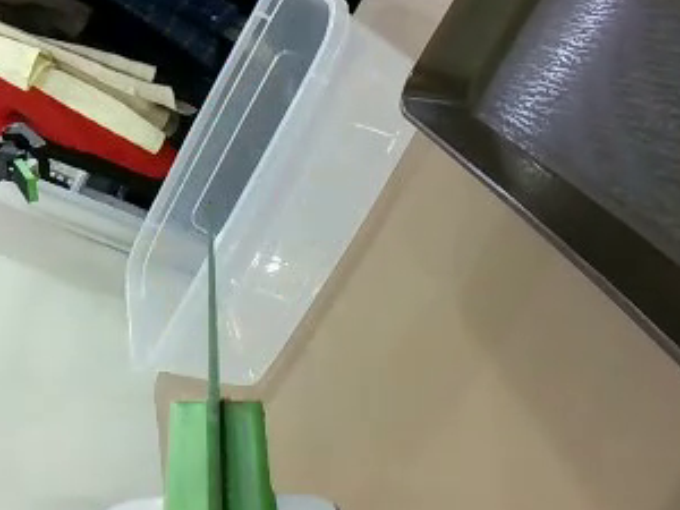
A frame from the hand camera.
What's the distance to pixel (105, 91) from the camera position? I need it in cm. 174.7 centimetres.
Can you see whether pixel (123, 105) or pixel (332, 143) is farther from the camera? Pixel (123, 105).
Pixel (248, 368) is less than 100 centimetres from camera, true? Yes.
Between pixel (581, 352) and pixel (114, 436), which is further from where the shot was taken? Pixel (114, 436).
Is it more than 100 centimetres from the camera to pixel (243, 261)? No.
